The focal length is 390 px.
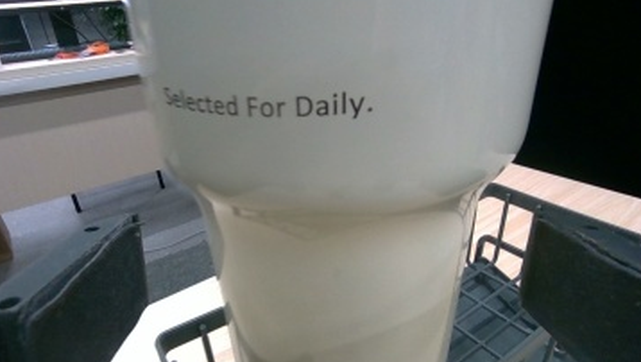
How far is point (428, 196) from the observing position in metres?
0.075

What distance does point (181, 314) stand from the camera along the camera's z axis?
0.314 metres

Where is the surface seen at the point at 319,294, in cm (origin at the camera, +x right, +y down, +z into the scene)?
(0.0, 2.6, 8.9)

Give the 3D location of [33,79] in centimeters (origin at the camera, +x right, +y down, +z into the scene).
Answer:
(-81.7, -28.8, 107.1)

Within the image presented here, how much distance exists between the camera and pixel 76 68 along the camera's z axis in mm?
1139

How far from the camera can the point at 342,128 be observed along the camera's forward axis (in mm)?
65

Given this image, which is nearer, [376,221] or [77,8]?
[376,221]

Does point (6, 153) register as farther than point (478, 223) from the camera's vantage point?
Yes

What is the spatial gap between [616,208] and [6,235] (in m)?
1.970

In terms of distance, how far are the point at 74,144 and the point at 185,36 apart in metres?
1.399

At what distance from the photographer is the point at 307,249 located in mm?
84

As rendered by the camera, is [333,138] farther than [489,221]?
No

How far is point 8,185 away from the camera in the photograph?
114.5 centimetres

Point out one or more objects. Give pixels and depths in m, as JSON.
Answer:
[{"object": "tumbler", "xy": [335, 160], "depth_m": 0.068}]

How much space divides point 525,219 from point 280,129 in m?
0.423

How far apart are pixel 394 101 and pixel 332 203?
21mm

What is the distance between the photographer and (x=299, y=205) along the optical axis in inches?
2.87

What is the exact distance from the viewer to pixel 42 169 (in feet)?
3.902
